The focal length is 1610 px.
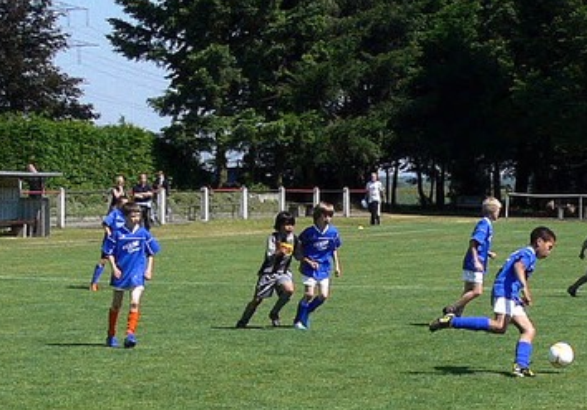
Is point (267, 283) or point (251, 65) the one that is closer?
point (267, 283)

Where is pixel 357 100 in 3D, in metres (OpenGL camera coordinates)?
(2.85, 4.67, -72.26)

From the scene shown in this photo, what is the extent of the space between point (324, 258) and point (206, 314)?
9.94 feet

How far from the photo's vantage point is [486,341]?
1881cm

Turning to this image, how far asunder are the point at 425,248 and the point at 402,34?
31.6 metres

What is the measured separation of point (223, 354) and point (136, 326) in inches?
87.5

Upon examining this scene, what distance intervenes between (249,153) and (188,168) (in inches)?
108

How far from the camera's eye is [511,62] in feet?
226

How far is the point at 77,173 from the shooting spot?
59.8m

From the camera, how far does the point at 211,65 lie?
6623 cm

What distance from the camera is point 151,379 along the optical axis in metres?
15.3

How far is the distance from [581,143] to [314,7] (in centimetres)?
1234

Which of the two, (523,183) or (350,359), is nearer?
(350,359)

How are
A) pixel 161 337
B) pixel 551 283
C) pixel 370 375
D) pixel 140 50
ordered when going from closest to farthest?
pixel 370 375, pixel 161 337, pixel 551 283, pixel 140 50

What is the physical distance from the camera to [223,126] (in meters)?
65.9

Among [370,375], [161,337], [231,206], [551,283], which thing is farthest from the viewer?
[231,206]

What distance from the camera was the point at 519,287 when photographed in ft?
52.3

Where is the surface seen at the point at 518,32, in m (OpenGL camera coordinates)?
(9.55, 7.34, -69.16)

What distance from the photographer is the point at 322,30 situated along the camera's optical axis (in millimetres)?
68006

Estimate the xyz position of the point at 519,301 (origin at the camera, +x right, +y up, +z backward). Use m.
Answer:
(2.22, -0.95, -15.97)

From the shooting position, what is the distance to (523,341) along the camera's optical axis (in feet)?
51.4

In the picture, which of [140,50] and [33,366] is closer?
[33,366]

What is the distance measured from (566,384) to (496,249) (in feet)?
91.3
